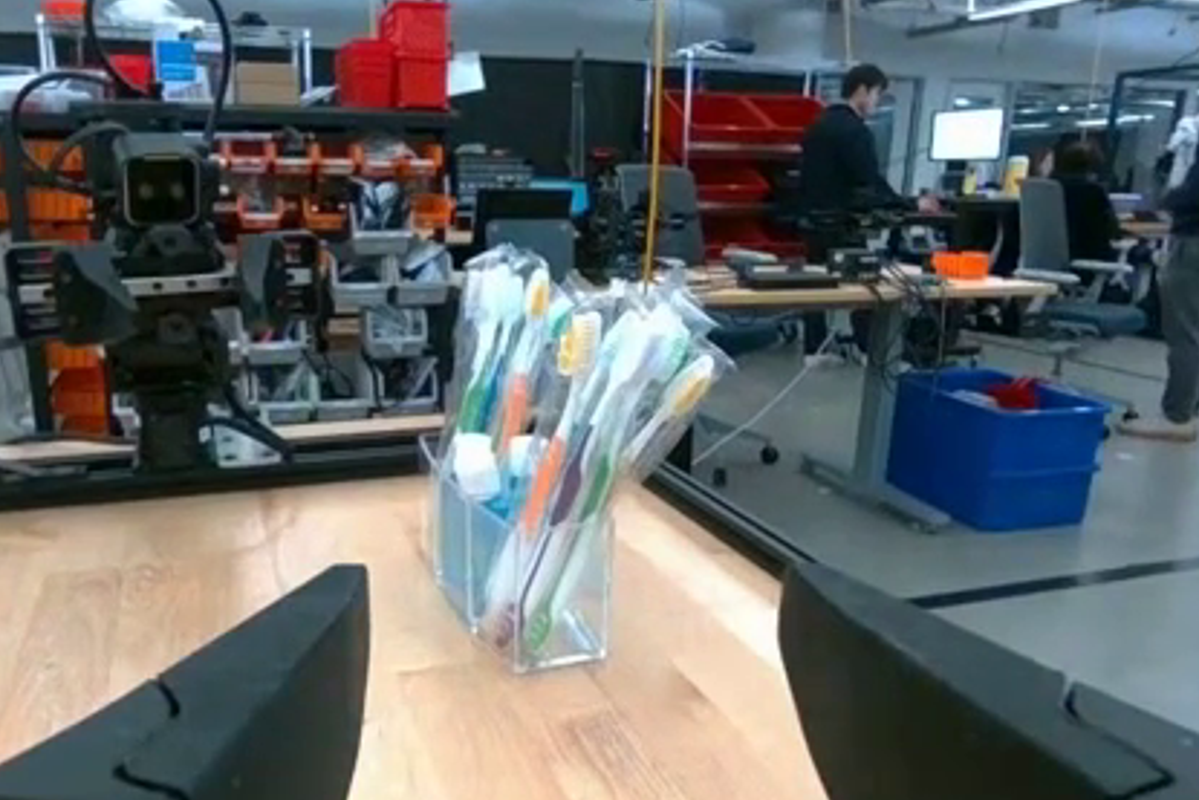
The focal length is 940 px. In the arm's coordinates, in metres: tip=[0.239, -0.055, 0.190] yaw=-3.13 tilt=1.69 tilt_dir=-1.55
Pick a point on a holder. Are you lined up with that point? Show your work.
Holder: pixel (553, 636)
Going straight down, the gripper lands: below the picture
Offset right in the picture ≈ 0.023 m
Offset up in the picture ≈ 0.345 m
Picture right, in the arm's axes = (cos(yaw), sin(yaw)) = (cos(-3.13), sin(-3.13)) = (-1.000, -0.012)
Picture up, in the arm's axes = (-sin(yaw), cos(yaw)) = (0.012, -1.000)
Move = offset right · picture right + offset up · picture up = 0.023 · (-1.000, -0.012) + 0.345 · (0.012, -1.000) = (-0.019, -0.345) m
New position = tip + move = (0.239, -0.055) + (-0.019, -0.345) = (0.220, -0.400) m
Length of the move = √((-0.019)² + (-0.345)²) = 0.346 m
Lined up (within 0.02 m)? 0.346 ≥ 0.02, so no
